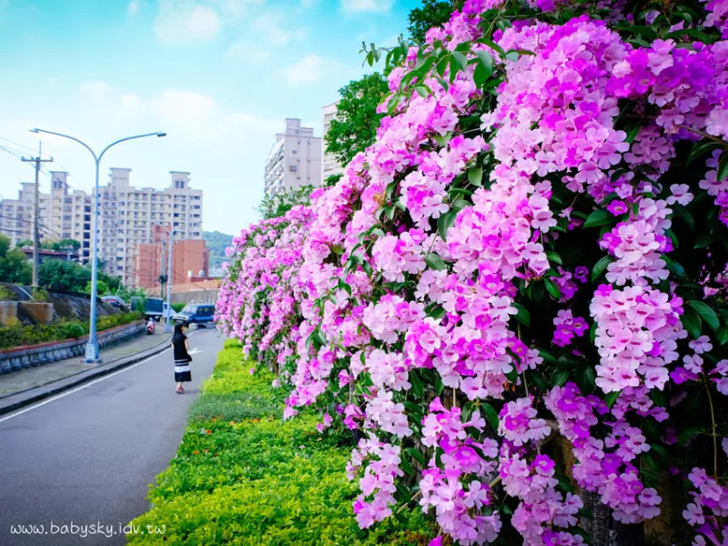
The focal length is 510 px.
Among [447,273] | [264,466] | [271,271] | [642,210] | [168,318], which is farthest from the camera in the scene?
[168,318]

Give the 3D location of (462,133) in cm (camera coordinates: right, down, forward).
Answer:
(45, -63, 230)

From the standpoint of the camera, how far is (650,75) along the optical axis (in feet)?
5.60

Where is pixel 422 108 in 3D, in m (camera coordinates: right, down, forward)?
(0.27, -0.77, 2.38)

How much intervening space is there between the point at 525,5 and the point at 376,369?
6.35 ft

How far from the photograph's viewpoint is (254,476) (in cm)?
448

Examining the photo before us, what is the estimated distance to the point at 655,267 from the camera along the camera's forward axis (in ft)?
5.25

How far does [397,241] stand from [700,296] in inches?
45.7

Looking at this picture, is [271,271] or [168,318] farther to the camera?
[168,318]

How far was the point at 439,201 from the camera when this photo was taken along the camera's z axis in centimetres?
218

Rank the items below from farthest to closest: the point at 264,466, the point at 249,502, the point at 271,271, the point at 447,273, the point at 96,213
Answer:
the point at 96,213
the point at 271,271
the point at 264,466
the point at 249,502
the point at 447,273

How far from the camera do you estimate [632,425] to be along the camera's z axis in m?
2.01

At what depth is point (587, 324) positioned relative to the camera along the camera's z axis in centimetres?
191

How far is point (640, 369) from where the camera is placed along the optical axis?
156 centimetres

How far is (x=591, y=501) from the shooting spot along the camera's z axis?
255cm

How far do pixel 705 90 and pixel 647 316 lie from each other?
81cm

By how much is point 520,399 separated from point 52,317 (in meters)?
24.1

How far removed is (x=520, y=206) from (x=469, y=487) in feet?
3.35

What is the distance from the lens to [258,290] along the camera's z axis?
9953mm

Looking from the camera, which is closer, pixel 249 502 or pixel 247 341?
pixel 249 502

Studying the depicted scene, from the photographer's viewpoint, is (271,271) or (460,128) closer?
(460,128)

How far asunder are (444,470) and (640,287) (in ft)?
3.09

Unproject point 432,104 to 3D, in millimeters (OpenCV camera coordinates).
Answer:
(316, -777, 2340)
